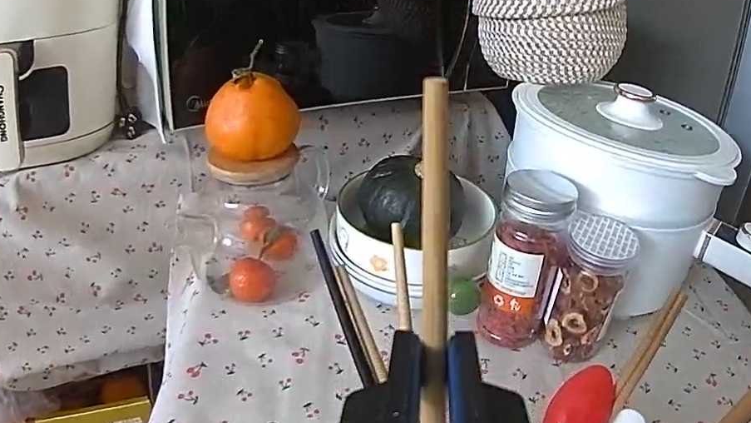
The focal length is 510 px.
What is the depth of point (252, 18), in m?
0.459
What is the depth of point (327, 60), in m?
0.536
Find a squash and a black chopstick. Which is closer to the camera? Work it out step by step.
Squash: at (254, 121), depth: about 38.2 cm
Black chopstick: at (332, 282), depth: about 19.6 cm
Depths: 19.6 < 38.2
Closer to the camera: black chopstick
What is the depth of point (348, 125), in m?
0.627
